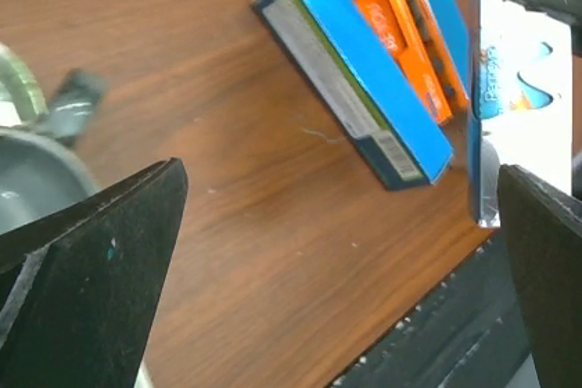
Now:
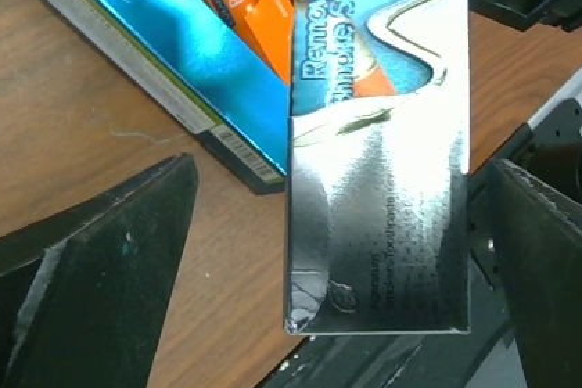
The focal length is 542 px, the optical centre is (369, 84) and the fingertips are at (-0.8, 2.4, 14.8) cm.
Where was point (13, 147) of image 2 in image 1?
[248, 128]
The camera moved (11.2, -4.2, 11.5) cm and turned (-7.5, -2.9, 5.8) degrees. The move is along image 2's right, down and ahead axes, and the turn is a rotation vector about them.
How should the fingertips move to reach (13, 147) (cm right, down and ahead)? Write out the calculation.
Same point in image 1: (248, 128)
Lens distortion: small
Corrected for the turn = (248, 128) rotated by (7.5, 2.9, -5.8) degrees = (278, 67)
Shift in x = 278 − 13 = 265 px
Pixels from centre = 278 − 369 = -91 px
Depth = (focal length × move right − pixels from centre × move ahead) / shift = (542 × 11.2 − (-91) × 11.5) / 265 = (6070.4 − (-1046.5)) / 265 = 7116.9 / 265 = 26.9 cm
Right of the camera ≈ -17.9 cm
Down from the camera ≈ 3.2 cm
From the fingertips = (right, down, depth) − fingertips = (-17.9, 3.2, 26.9) − (-0.8, 2.4, 14.8) = (-17.1, 0.8, 12.1) cm
Between the fingers? no
